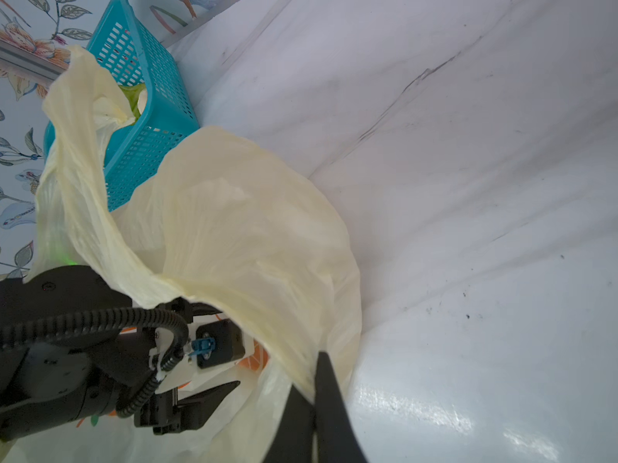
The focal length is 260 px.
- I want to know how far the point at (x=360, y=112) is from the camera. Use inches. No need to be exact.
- 12 inches
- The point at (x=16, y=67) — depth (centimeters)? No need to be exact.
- 61 centimeters
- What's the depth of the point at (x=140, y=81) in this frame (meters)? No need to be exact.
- 0.51 meters
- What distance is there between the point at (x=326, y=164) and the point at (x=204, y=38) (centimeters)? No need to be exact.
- 35 centimeters
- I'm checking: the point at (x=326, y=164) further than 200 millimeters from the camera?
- Yep
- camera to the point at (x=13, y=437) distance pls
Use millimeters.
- 178 millimeters
